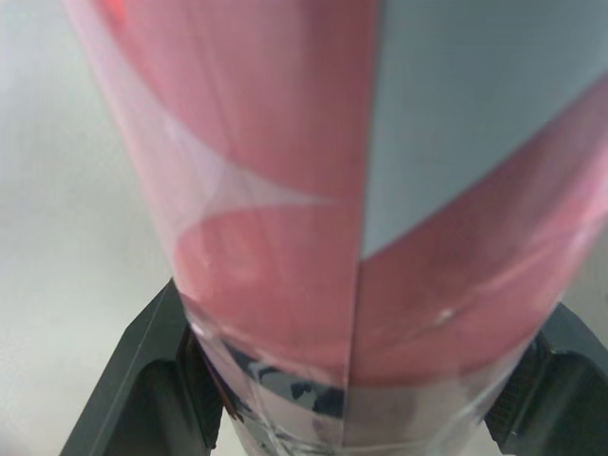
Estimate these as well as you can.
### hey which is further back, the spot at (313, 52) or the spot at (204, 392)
Of the spot at (313, 52) and the spot at (204, 392), the camera is farther from the spot at (204, 392).

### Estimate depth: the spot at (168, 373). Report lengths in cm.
The spot at (168, 373) appears at a camera distance of 6.2cm.

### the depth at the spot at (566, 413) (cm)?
The camera sees the spot at (566, 413) at a depth of 6.0cm.

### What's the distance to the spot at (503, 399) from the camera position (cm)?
Along the camera's viewing axis, the spot at (503, 399) is 6.8cm out.

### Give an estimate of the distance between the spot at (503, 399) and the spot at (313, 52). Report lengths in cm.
The spot at (503, 399) and the spot at (313, 52) sit about 6.8cm from each other.

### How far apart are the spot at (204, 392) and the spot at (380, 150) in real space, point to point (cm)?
The 3D distance between the spot at (204, 392) and the spot at (380, 150) comes to 5.3cm.

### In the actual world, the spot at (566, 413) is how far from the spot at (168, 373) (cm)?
The segment joining the spot at (566, 413) and the spot at (168, 373) has a length of 6.6cm.

